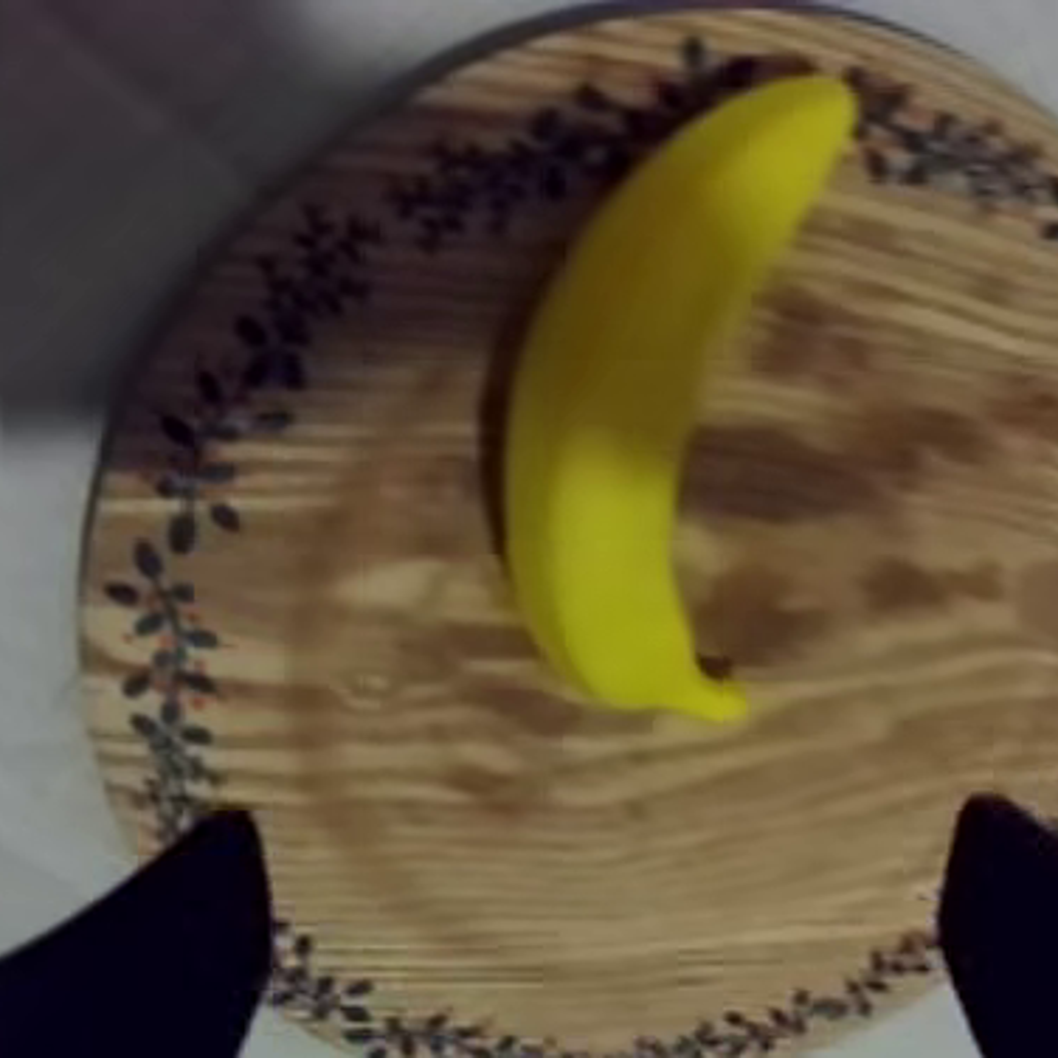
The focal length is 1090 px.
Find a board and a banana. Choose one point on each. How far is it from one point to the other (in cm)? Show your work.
Board: pixel (941, 538), depth ≈ 27.0 cm
Banana: pixel (637, 423), depth ≈ 21.6 cm
Offset in the image plane ≈ 8.4 cm
Depth offset = 27.0 - 21.6 = 5.4 cm
Total distance = sqrt(offset in the image plane^2 + depth offset^2) = sqrt(8.4^2 + 5.4^2) = 10.0 cm
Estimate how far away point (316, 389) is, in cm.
21.5
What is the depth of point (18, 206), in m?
0.193
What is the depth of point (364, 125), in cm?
19.7
